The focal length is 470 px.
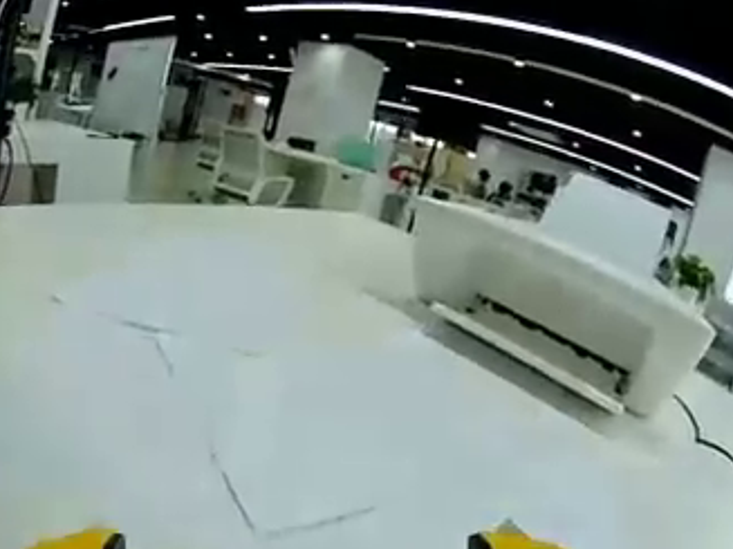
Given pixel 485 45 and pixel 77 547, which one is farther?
pixel 485 45

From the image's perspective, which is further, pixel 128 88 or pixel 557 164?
pixel 557 164

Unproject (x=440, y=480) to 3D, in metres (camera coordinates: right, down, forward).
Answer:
(0.053, 0.136, 0.293)

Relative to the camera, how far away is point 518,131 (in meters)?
5.42

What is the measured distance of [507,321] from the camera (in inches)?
25.27

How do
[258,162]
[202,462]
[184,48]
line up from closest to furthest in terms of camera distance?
[202,462], [258,162], [184,48]

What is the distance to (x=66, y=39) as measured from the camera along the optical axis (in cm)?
436.1

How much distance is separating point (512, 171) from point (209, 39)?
394.5 centimetres

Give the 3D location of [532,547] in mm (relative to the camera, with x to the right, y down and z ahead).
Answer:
(41, 62, 93)

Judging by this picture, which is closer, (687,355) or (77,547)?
(77,547)

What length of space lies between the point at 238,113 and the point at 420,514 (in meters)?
5.54

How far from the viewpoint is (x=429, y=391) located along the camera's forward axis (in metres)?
0.42

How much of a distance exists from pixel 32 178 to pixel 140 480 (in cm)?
213.1

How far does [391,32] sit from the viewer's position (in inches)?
209.51

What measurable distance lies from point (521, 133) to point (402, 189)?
2.13 meters

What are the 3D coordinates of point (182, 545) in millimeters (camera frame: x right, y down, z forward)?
(-82, 125, 180)

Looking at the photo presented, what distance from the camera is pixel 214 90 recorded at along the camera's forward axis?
5.04 m

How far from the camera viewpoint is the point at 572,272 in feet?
1.69

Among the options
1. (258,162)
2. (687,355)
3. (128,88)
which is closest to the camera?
(687,355)

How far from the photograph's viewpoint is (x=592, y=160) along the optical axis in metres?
5.45

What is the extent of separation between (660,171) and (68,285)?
21.619 ft

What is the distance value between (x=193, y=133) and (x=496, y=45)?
3590mm

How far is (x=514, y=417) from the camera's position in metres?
0.42
